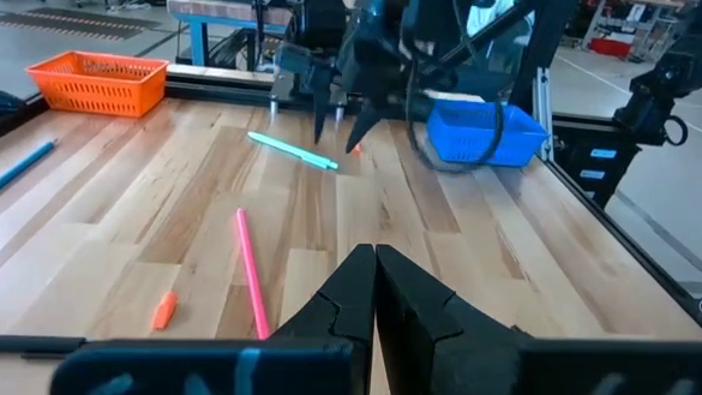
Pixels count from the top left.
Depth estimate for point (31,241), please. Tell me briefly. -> 0.32 meters, roughly.
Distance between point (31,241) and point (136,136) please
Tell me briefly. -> Looks like 0.22 meters.
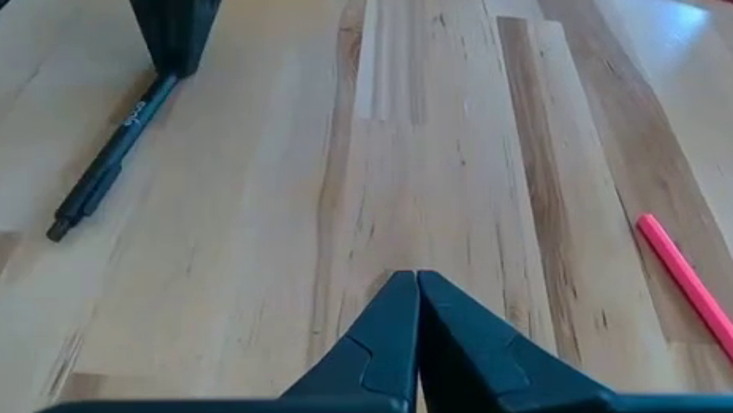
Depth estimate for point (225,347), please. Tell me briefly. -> 0.19 meters, roughly.
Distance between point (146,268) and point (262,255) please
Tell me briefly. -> Looks like 0.05 meters.
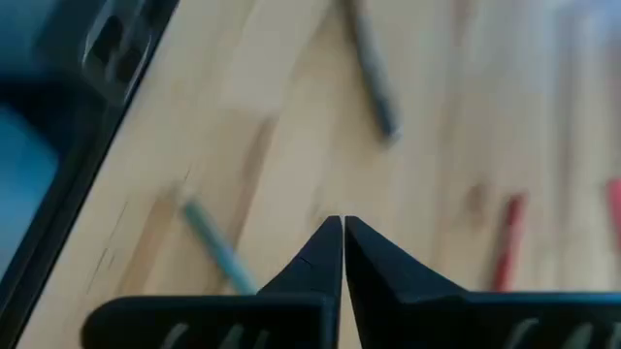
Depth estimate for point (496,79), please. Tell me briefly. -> 0.26 meters, roughly.
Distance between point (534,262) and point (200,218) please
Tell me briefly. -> Looks like 0.23 meters.
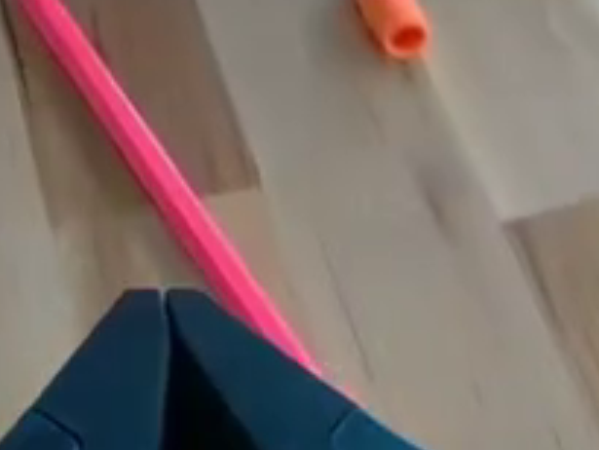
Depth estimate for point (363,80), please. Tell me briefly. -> 0.21 meters, roughly.
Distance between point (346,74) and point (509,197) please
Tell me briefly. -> Looks like 0.04 meters.
